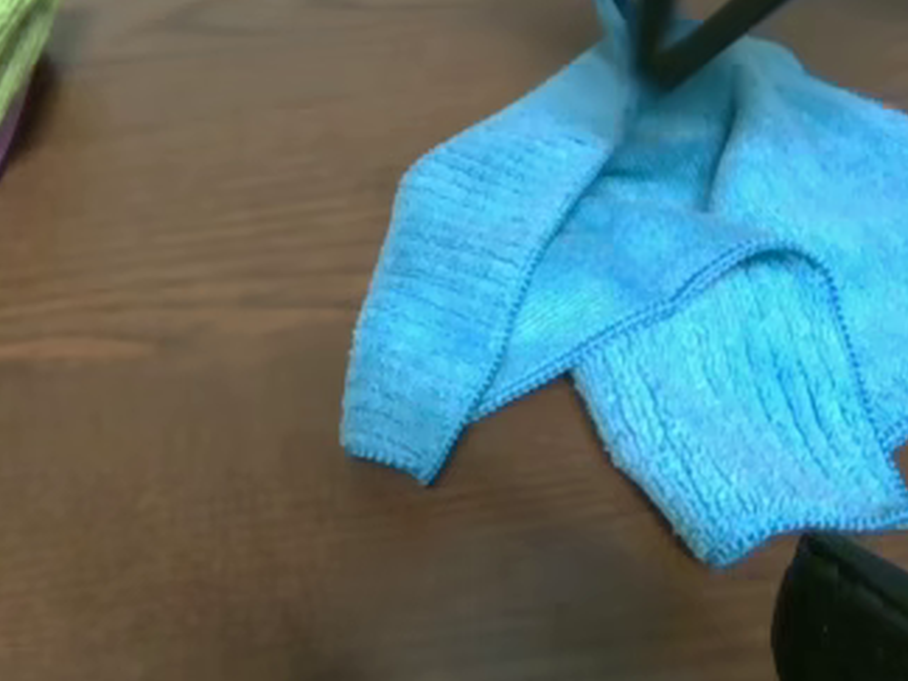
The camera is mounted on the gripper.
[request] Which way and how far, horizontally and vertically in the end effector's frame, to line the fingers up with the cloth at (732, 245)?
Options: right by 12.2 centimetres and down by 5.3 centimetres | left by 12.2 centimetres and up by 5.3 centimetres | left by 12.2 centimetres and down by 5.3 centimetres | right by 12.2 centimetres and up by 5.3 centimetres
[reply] right by 12.2 centimetres and down by 5.3 centimetres
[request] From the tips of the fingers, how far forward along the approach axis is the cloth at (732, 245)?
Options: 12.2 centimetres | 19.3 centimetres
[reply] 19.3 centimetres
